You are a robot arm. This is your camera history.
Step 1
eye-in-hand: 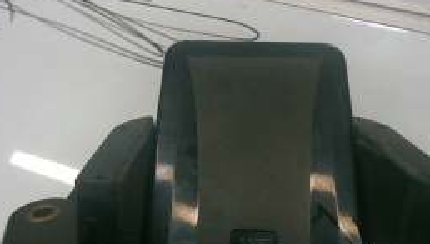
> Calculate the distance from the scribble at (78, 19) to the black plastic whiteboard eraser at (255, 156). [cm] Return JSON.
{"value_cm": 14.6}
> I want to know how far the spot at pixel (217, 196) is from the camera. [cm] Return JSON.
{"value_cm": 8.1}
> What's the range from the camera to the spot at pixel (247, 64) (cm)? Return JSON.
{"value_cm": 9.9}
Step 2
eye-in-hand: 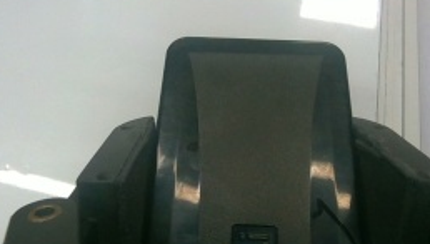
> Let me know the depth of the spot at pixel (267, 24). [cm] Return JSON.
{"value_cm": 18.9}
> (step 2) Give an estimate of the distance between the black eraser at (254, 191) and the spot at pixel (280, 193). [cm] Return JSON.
{"value_cm": 0.6}
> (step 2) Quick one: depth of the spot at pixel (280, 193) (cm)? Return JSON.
{"value_cm": 8.1}
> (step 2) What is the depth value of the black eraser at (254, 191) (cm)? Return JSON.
{"value_cm": 8.1}
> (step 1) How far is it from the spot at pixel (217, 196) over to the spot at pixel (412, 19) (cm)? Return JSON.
{"value_cm": 15.5}
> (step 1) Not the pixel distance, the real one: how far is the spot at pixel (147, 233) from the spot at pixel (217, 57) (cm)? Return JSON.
{"value_cm": 5.0}
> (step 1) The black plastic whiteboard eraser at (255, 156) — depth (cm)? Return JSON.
{"value_cm": 8.5}
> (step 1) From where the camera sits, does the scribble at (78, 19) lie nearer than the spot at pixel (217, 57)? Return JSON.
{"value": false}
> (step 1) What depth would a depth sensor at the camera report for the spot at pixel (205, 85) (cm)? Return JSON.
{"value_cm": 9.6}
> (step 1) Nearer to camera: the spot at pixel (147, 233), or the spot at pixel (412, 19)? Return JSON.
{"value": "spot at pixel (147, 233)"}
